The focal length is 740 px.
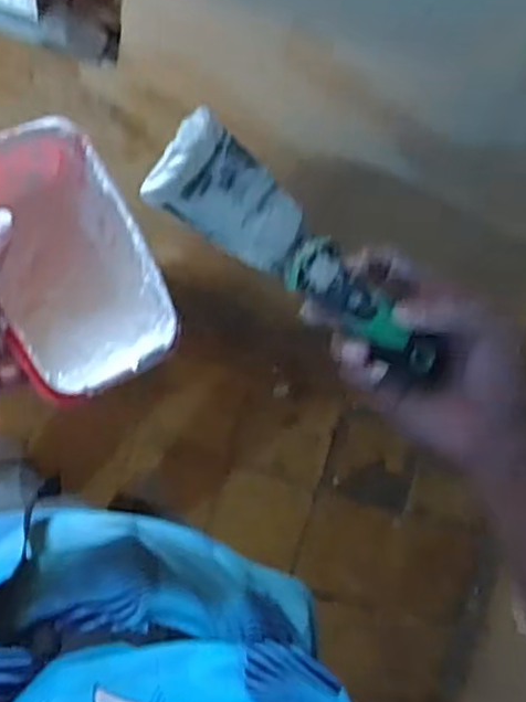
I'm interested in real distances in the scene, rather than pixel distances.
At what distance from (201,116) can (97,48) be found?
0.377 metres

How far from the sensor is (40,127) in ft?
1.474

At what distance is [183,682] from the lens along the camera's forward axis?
1.312 ft

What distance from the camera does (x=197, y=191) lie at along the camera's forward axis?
38.2cm

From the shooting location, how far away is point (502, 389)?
421 millimetres

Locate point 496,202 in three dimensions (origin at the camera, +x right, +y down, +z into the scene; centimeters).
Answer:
(21.9, -13.8, 73.8)

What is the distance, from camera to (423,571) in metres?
1.677

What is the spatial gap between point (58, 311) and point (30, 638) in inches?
8.60

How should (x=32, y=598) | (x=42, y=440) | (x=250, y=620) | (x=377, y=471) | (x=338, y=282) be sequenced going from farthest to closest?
(x=377, y=471)
(x=42, y=440)
(x=250, y=620)
(x=32, y=598)
(x=338, y=282)

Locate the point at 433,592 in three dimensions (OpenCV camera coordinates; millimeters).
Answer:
(388, 551, 1670)

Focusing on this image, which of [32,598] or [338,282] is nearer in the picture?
[338,282]

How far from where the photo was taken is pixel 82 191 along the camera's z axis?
1.623ft

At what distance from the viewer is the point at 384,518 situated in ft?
5.583

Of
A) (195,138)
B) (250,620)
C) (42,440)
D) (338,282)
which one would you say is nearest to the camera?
(195,138)

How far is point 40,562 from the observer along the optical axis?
531mm

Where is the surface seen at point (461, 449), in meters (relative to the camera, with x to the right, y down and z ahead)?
(0.119, 0.060, 0.451)

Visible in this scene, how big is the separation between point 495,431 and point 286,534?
1.240 meters

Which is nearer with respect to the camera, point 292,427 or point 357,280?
point 357,280

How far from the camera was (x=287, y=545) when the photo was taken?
1.610 meters

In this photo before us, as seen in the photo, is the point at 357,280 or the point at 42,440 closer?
the point at 357,280

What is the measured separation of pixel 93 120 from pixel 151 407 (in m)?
0.830

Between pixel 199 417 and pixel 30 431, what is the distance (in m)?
0.356

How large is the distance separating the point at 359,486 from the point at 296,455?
19.0cm
